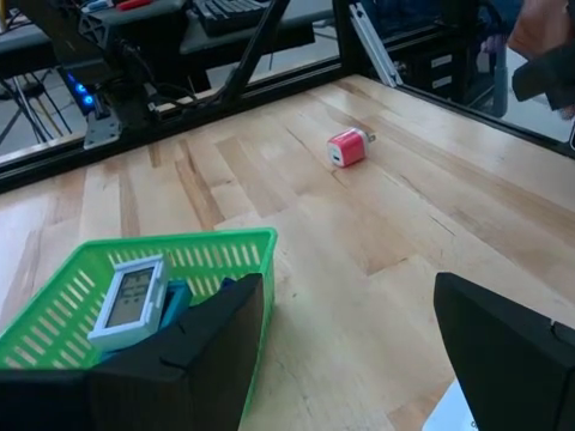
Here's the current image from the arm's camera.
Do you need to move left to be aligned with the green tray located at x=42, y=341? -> yes
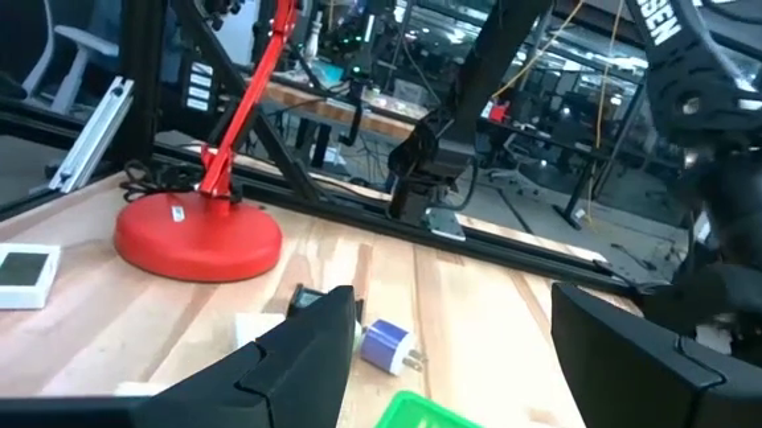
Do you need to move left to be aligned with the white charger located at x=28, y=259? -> yes
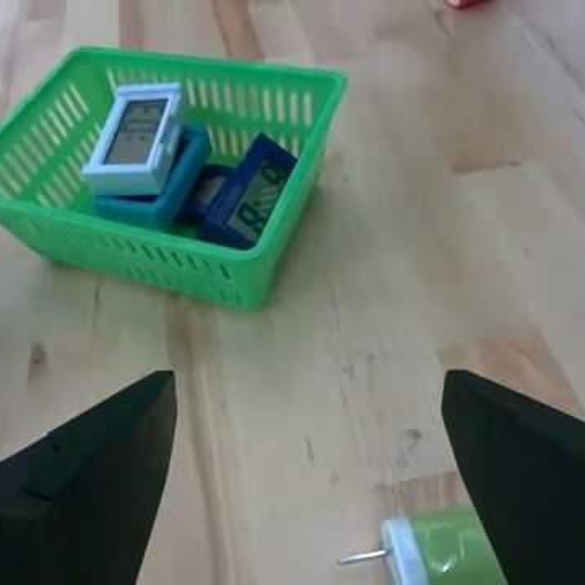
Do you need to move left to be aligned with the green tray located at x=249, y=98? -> yes
